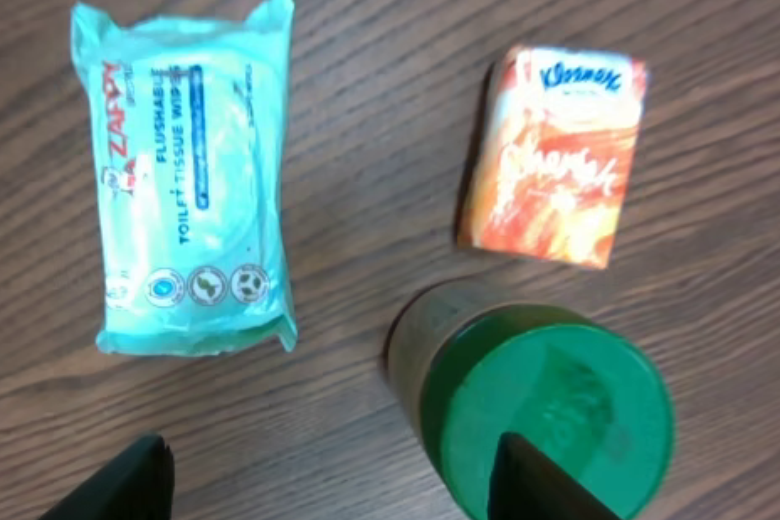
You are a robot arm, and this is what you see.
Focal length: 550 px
Can you tell whether the orange packet located at 567,93 is broader than 10cm? Format: JSON
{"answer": false}

